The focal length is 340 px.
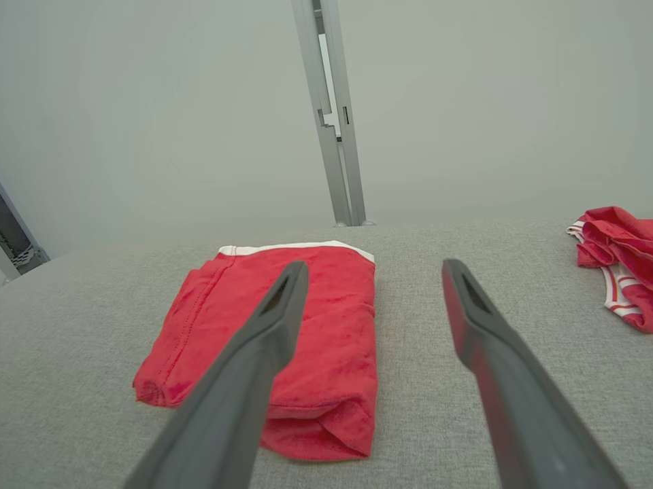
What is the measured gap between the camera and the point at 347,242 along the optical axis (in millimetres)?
443

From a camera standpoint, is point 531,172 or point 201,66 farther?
point 201,66

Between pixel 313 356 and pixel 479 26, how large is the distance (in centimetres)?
64.0

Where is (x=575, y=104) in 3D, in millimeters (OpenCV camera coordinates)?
(465, -264, 575)

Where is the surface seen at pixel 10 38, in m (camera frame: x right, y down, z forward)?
(-0.727, -0.476, 0.798)

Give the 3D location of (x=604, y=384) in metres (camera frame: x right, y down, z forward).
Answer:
(0.181, 0.092, 0.198)

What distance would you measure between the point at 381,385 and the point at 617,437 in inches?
5.60

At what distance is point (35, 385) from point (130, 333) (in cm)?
8.2

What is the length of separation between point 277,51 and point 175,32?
0.720ft

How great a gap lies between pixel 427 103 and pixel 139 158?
0.702 metres

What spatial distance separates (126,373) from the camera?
0.985 ft

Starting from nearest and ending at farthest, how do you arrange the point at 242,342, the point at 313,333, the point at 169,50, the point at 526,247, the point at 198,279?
1. the point at 242,342
2. the point at 313,333
3. the point at 198,279
4. the point at 526,247
5. the point at 169,50

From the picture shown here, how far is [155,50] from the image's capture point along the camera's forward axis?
0.734 meters

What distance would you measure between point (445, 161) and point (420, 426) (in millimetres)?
595

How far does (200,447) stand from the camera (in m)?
0.060

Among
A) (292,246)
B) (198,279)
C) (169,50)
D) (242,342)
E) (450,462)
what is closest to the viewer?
(242,342)

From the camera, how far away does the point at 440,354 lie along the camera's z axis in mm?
247

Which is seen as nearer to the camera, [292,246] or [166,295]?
[292,246]

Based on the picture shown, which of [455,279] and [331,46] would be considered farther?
[331,46]

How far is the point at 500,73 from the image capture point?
58.6cm

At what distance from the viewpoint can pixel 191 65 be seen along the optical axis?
0.730 metres

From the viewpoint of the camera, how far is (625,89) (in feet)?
1.780

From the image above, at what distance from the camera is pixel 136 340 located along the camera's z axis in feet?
1.101
